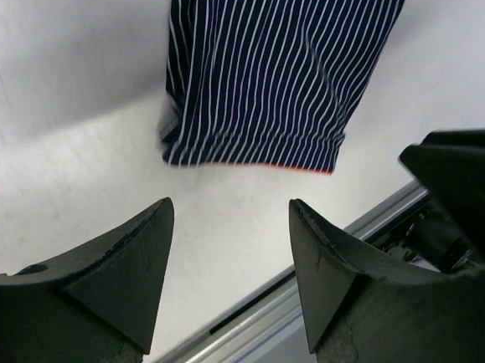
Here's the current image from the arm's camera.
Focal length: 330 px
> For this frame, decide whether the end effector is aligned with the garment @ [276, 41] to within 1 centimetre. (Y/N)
N.
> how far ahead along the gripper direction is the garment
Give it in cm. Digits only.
12.1
